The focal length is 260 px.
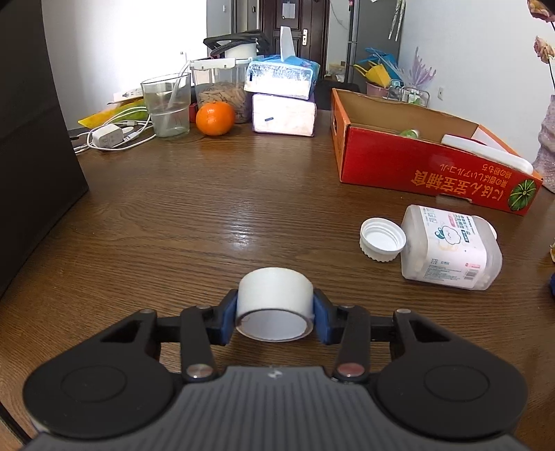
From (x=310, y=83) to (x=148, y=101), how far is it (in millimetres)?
255

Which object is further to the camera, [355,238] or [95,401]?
[355,238]

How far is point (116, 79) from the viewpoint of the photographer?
223.9 centimetres

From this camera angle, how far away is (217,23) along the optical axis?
2.09m

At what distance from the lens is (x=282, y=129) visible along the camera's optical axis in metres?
0.40

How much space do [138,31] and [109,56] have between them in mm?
518

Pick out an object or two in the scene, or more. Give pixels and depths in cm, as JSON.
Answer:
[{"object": "tabletop", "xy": [208, 215], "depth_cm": 24.4}, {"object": "tape roll", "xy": [274, 300], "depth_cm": 11.9}, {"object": "red box", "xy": [427, 170], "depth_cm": 25.9}]

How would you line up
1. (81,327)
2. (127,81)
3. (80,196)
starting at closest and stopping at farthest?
(81,327)
(80,196)
(127,81)

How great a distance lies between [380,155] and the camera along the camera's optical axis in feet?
0.84

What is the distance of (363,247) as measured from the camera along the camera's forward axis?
207mm

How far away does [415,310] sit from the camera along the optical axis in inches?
6.63

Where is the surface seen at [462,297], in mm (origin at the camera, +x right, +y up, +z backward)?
(158, -56, -174)

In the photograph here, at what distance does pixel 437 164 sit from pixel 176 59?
2.78 m

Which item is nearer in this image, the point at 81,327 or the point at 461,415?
the point at 461,415

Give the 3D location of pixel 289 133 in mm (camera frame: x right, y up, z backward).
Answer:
(22, 159, -398)

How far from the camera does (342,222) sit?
24.0 cm

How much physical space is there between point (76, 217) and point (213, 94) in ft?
1.02

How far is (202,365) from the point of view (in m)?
0.06
